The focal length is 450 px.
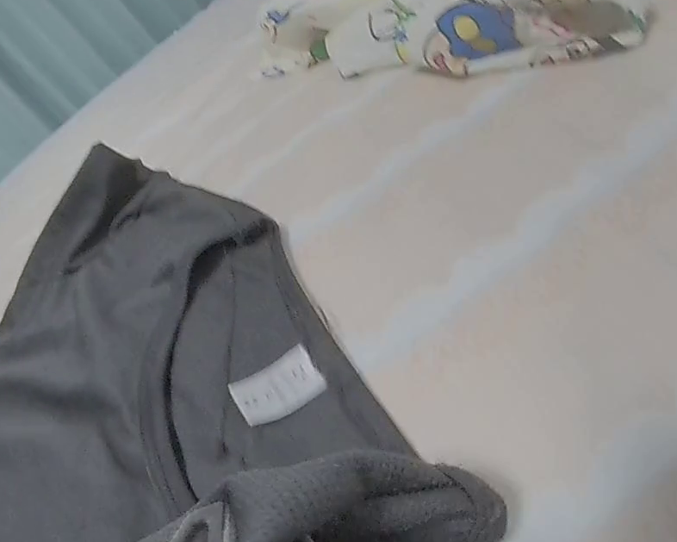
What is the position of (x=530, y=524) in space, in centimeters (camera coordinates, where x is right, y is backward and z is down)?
(4.9, -10.0, 6.0)

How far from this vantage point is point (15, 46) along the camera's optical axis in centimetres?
113.8

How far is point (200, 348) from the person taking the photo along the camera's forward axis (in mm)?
183

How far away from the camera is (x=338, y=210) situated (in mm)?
211

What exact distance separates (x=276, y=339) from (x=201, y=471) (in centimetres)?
5.7

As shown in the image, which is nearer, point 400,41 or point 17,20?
point 400,41

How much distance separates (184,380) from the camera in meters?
0.172

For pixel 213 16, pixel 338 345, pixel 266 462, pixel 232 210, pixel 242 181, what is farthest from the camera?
pixel 213 16

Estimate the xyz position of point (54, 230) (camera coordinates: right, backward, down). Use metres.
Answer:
(-0.216, -0.297, -0.033)

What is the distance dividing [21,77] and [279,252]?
158.8 centimetres

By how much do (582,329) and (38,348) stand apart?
0.920 ft

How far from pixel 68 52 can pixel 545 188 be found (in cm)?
159.5

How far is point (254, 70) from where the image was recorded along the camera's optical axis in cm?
41.2

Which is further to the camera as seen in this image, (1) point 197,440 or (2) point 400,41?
(2) point 400,41

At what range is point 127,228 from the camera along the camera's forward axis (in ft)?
0.956

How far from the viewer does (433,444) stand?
0.408ft

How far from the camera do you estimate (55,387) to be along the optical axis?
19.7 cm

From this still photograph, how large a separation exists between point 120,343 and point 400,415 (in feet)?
0.457

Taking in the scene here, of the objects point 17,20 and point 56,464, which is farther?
point 17,20

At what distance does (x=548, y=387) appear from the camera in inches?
4.75

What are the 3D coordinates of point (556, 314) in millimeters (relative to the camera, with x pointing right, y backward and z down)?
(66, -133, 13)

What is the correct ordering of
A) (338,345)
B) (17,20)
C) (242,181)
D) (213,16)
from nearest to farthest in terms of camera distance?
(338,345), (242,181), (213,16), (17,20)

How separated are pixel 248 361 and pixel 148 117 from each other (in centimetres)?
45.4
